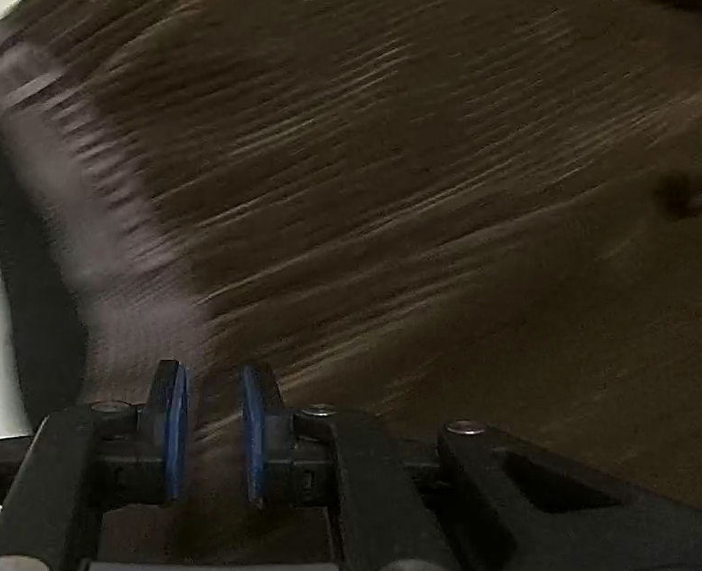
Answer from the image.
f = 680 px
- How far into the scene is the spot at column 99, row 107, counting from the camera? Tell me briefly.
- Looks like 10.3 in.
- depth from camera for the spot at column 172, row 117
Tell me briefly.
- Its depth is about 10.4 in.
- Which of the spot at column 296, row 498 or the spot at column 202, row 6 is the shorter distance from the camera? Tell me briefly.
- The nearer one is the spot at column 296, row 498.
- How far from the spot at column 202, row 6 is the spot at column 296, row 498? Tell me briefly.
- Roughly 10.0 in.
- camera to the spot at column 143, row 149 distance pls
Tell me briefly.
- 10.1 in.
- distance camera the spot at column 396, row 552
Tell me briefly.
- It's roughly 2.8 in from the lens.
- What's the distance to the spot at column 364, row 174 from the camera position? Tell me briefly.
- Depth: 10.4 in.
